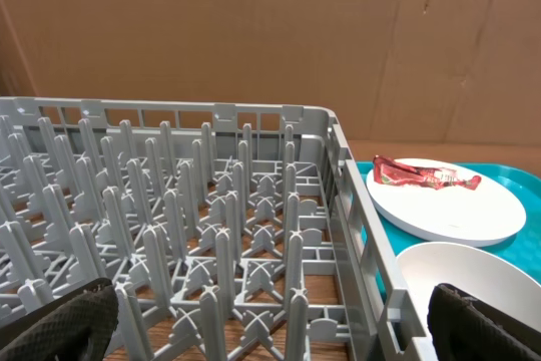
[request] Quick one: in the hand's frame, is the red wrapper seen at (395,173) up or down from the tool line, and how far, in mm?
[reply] The gripper should go 116 mm down.
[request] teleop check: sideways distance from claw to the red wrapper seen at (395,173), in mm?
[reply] Close to 166 mm to the right.
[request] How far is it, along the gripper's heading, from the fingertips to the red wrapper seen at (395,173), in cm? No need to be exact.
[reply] Around 34 cm to go.
